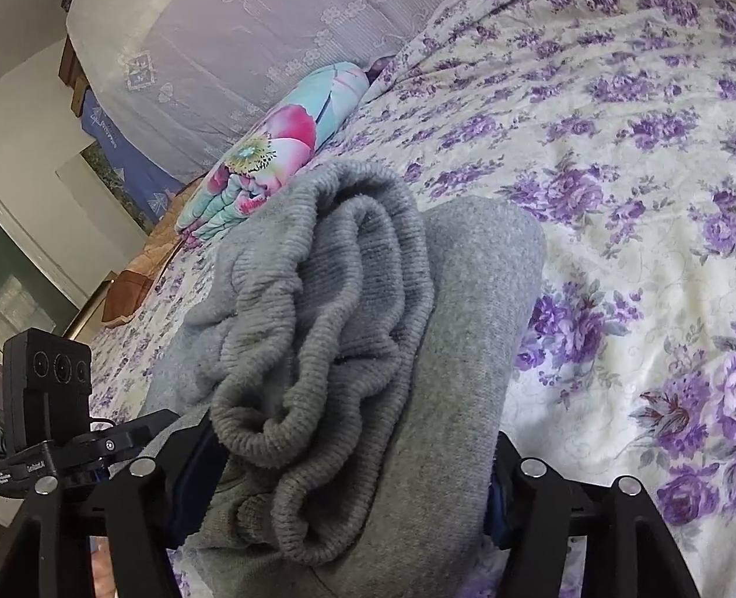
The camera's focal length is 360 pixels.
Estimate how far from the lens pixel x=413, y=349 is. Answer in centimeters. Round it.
Maybe 10 centimeters.
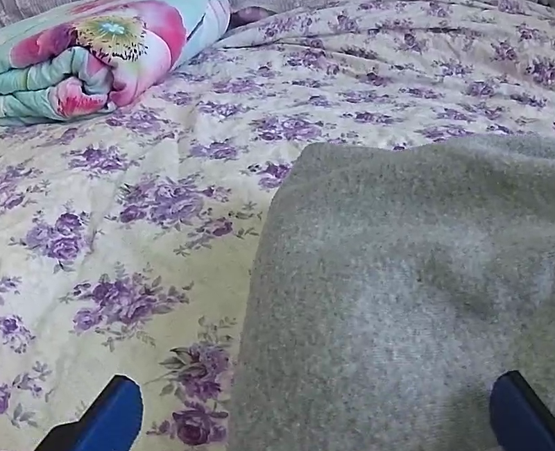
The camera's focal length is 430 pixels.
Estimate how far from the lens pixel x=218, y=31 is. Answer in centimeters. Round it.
Maybe 67 centimeters.
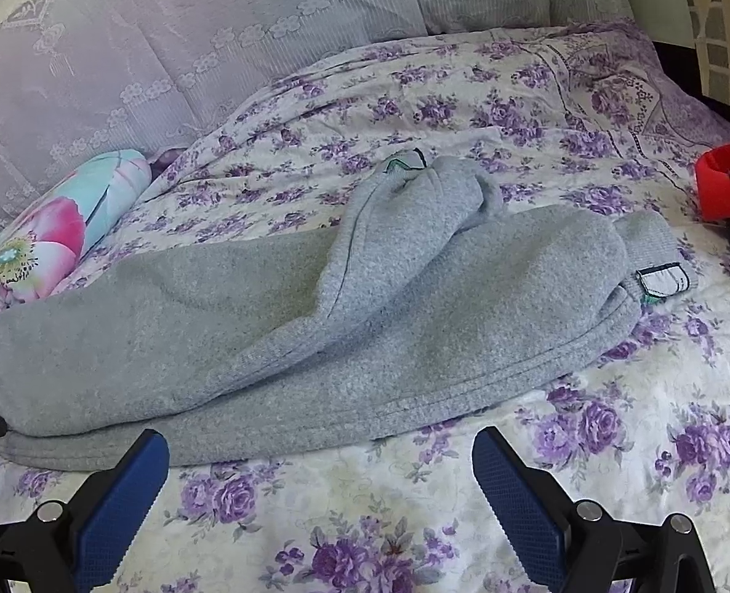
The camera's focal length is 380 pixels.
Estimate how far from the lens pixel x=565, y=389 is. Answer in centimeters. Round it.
Maybe 16 centimeters.
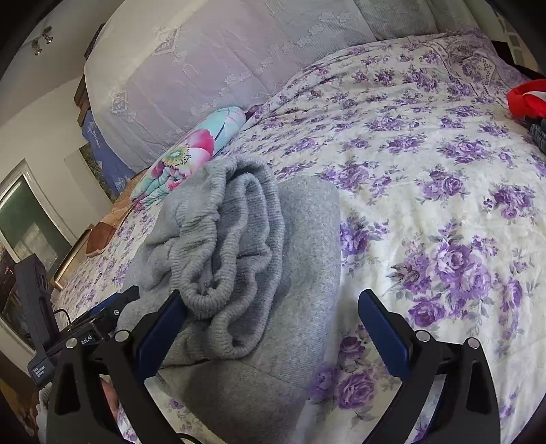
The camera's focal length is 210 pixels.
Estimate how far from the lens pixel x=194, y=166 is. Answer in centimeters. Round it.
Maybe 54 centimeters.
